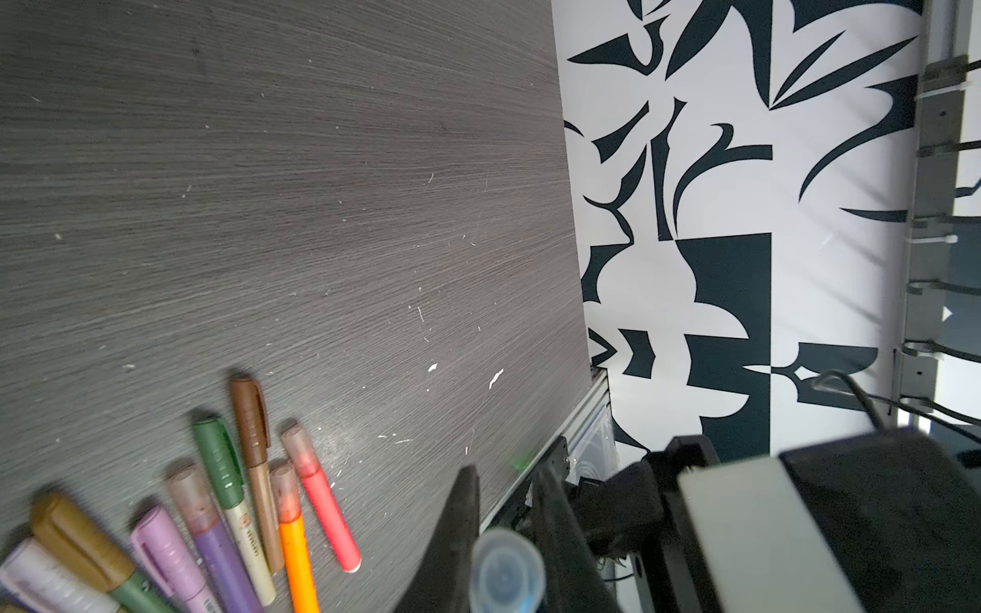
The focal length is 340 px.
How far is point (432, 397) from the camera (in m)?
0.369
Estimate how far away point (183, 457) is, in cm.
21.4
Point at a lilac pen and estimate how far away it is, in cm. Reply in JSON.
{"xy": [165, 558], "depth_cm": 20.0}
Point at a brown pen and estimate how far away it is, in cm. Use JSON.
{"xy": [256, 440], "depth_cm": 23.5}
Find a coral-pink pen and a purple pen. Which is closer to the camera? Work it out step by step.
Coral-pink pen: at (329, 521), depth ≈ 27.3 cm
Purple pen: at (224, 562), depth ≈ 22.1 cm
Depths: 22.1 < 27.3
Answer: purple pen
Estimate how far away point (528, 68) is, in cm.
51.1
